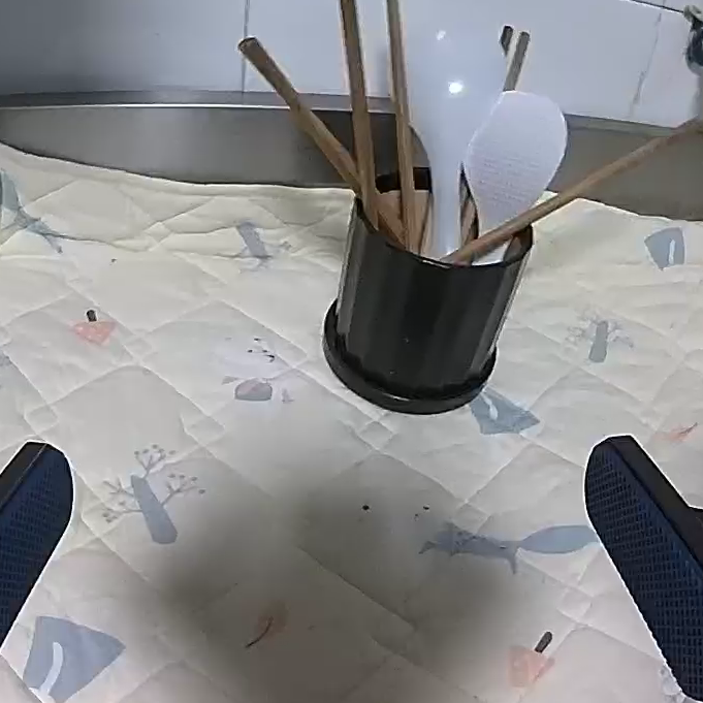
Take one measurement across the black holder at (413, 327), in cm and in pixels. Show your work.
Actual size ≈ 9.5 cm
Edge pixels: (339, 287), (500, 329)
Size in pixels = √((500 - 339)² + (329 - 287)²) = 166 px
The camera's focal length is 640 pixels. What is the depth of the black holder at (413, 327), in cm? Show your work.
Distance = focal length × actual size / size in pixels = 640 × 9.5 / 166 = 36.6 cm
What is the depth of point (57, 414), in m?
0.34
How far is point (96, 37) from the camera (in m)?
0.41
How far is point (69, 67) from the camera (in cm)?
41.6
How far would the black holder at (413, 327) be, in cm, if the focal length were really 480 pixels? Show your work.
Distance = focal length × actual size / size in pixels = 480 × 9.5 / 166 = 27.5 cm
